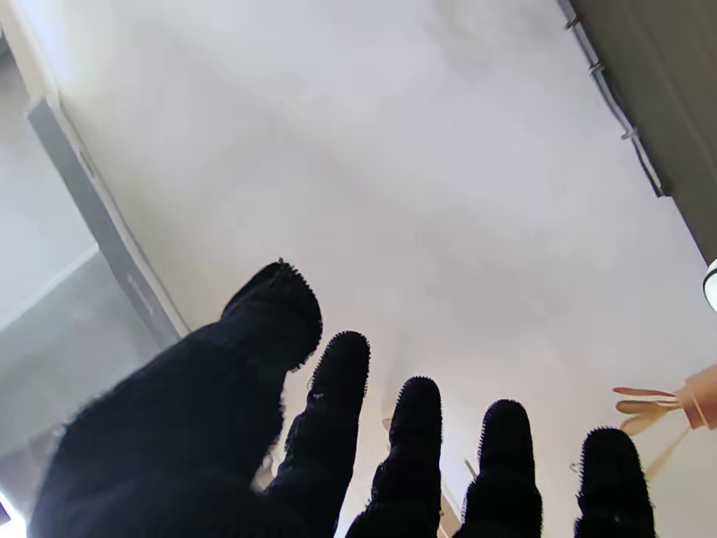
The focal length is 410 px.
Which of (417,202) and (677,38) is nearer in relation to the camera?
(677,38)

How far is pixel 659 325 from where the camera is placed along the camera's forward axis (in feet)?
1.34

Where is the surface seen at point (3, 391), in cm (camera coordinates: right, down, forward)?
(-48.6, 16.9, 58.0)

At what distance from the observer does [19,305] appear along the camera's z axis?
0.56m

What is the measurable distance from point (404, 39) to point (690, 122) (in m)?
0.28

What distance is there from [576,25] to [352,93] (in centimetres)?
22.8

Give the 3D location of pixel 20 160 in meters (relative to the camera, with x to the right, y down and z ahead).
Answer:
(-0.407, -0.131, 0.526)

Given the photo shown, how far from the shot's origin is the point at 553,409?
1.449 ft

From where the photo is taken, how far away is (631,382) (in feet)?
1.38

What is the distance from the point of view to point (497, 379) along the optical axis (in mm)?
453

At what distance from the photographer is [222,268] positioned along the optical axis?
19.80 inches

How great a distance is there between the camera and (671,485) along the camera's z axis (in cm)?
41.7

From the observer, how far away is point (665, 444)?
0.41 meters

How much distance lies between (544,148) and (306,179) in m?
0.26

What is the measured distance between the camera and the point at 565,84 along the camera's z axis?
405 mm

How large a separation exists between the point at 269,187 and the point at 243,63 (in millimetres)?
134

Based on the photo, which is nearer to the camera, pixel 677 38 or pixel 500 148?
pixel 677 38

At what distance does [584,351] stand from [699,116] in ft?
0.85

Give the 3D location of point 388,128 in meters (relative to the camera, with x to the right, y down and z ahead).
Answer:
(0.033, -0.150, 0.447)

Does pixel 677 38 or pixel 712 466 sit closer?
pixel 677 38

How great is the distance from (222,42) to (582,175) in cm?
40.9
